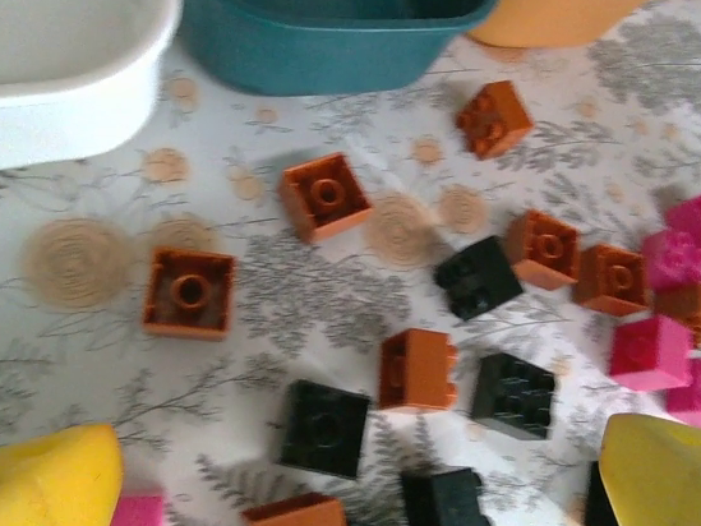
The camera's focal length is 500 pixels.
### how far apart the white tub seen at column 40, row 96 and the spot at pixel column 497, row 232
0.219m

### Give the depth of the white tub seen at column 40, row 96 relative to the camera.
0.150m

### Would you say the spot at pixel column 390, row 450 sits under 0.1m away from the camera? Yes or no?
no

